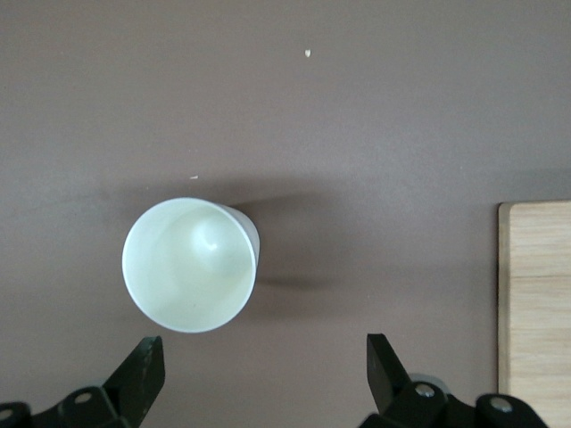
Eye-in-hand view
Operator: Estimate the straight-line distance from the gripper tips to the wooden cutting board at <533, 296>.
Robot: 201 mm.
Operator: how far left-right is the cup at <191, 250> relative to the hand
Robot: Left by 63 mm.
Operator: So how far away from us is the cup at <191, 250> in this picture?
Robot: 267 mm.
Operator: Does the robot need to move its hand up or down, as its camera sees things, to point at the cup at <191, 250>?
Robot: Up.
